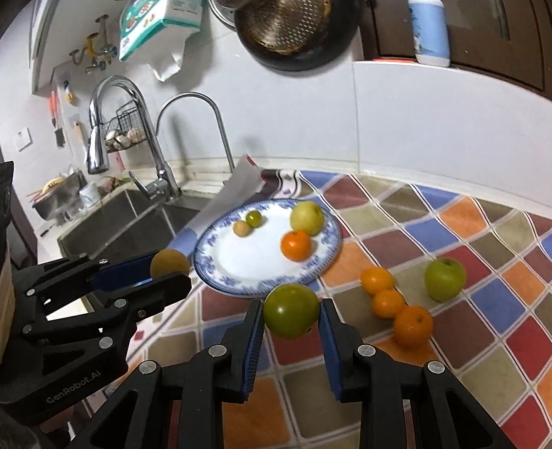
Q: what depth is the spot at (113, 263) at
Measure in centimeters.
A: Approximately 13.3 cm.
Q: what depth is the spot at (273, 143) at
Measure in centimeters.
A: Approximately 48.4 cm.
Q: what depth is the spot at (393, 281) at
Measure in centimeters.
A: Approximately 22.8 cm.
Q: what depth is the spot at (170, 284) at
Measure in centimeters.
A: Approximately 13.0 cm.
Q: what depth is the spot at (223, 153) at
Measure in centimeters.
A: Approximately 57.7 cm.
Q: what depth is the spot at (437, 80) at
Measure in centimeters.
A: Approximately 24.7 cm.
